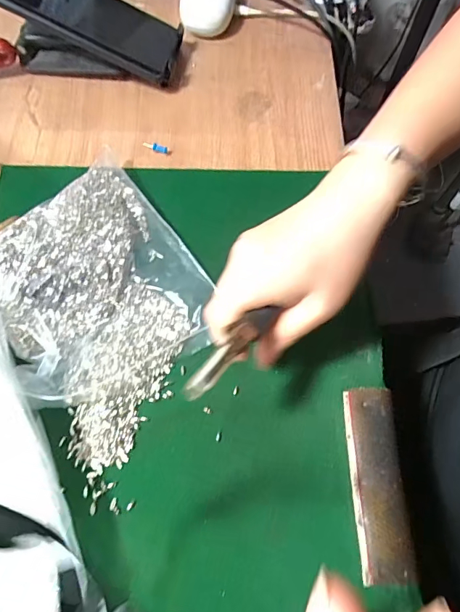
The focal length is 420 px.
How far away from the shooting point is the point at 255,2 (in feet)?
1.492

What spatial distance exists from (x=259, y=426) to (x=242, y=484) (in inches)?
1.54

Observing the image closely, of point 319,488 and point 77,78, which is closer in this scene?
point 319,488

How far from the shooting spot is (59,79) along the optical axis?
429 mm

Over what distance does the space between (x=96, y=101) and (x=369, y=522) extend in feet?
1.398

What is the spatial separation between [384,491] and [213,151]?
1.020 ft

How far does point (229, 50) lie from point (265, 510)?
0.437 m

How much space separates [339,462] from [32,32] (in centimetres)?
47.6

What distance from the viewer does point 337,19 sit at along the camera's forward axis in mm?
477

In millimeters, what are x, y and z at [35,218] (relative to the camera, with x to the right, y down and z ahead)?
(-151, -68, 334)

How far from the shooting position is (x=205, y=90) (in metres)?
0.421

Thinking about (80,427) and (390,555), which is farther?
(80,427)

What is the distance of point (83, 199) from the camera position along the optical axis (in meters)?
0.346

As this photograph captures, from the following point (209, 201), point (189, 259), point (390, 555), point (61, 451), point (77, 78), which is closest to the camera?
point (390, 555)

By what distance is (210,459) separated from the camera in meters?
0.282

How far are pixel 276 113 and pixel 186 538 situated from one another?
36.9 cm

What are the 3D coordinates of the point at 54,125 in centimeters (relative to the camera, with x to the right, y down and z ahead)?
(-16.5, -16.9, 40.5)

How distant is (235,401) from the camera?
0.297 meters

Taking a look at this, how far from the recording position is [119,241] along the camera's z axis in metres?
0.335

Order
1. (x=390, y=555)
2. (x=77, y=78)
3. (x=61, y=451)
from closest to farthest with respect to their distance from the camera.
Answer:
(x=390, y=555) → (x=61, y=451) → (x=77, y=78)

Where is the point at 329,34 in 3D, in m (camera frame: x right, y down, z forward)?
(0.107, -0.292, 0.459)

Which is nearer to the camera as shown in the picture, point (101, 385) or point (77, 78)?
point (101, 385)

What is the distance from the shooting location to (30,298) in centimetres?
30.2
